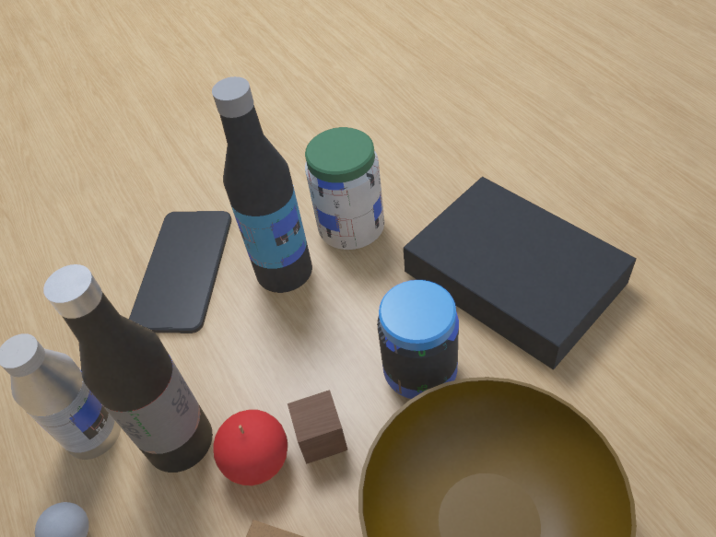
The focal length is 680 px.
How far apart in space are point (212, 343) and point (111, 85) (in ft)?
1.59

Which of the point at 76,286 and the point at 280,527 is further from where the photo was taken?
the point at 280,527

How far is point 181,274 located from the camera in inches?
28.18

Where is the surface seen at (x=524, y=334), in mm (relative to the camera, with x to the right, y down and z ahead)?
(149, 59, 608)

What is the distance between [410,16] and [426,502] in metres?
0.71

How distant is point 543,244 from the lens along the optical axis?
25.66 inches

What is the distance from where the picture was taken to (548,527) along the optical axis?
52.4 cm

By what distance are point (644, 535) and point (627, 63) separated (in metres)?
0.60

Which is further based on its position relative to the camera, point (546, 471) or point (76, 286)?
point (546, 471)

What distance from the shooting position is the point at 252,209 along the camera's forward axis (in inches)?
23.67

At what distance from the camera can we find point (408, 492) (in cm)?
54.3

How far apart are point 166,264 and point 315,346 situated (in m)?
0.20

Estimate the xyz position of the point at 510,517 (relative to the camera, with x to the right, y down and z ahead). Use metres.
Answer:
(0.119, 0.194, 0.532)

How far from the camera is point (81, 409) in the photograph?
0.56m

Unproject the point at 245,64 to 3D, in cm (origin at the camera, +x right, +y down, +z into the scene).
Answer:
(-15.8, -28.5, 95.5)

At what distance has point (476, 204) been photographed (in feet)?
2.27

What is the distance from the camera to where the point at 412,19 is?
0.98 meters

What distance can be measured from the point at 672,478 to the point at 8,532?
54.5 centimetres

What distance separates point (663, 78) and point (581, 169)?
0.20m

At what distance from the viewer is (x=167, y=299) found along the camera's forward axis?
0.70 meters
